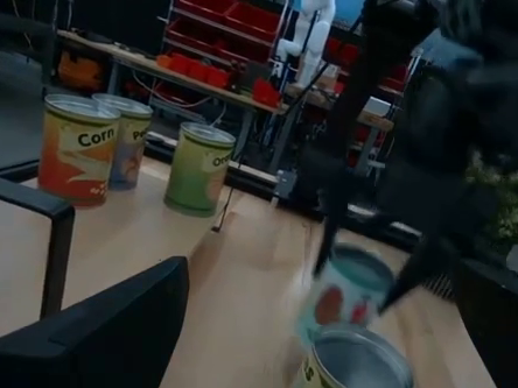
1. Because of the silver lid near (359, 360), which side of the frame is the risky lane, left or right?
right
2. Suppose a sheet of paper hides the photo's left half. Would most of the silver lid be hidden?
no
